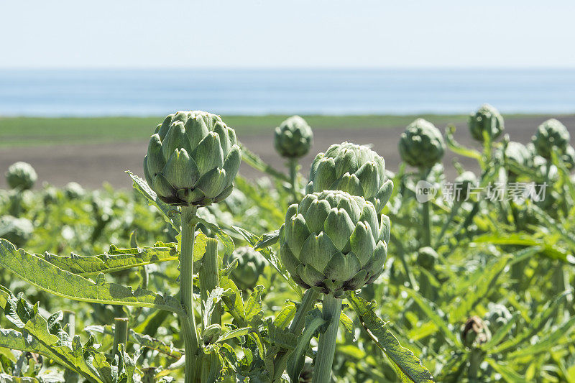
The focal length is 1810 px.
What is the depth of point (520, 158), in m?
4.625
